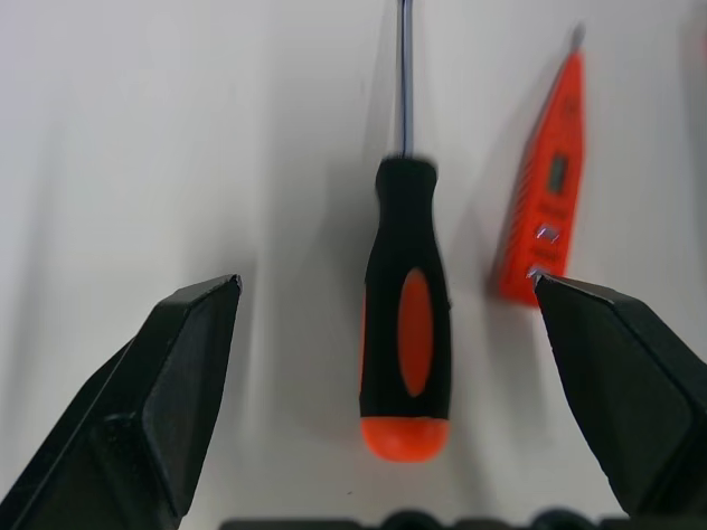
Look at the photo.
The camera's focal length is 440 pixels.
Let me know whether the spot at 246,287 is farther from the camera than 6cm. Yes.
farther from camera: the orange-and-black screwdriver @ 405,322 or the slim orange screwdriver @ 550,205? The slim orange screwdriver, it's more distant.
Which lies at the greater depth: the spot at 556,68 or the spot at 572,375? Probably the spot at 556,68.
